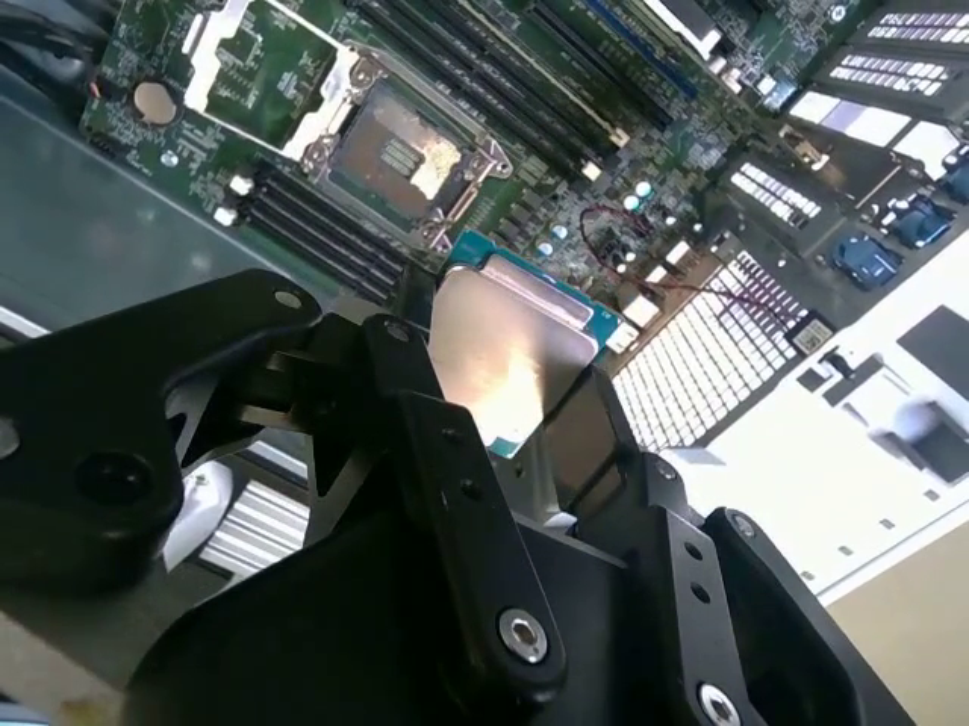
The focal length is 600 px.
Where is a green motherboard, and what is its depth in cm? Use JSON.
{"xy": [327, 127], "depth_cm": 30.2}
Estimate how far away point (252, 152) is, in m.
0.32
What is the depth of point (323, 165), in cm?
31.6
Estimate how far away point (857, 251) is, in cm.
21.7
